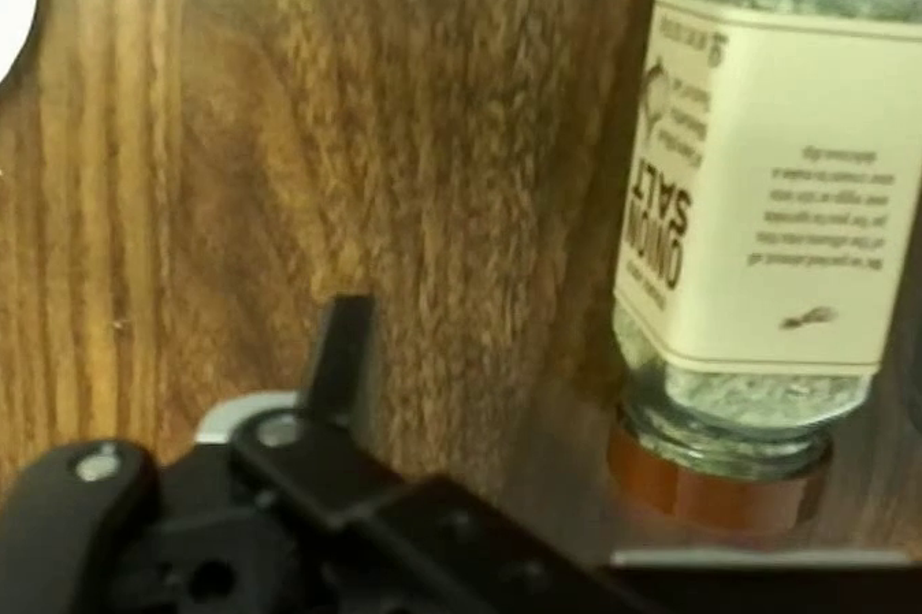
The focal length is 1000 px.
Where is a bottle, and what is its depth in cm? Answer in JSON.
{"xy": [795, 45], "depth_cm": 16.3}
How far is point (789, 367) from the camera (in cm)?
18.1
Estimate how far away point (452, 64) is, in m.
0.199
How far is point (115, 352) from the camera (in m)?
0.207
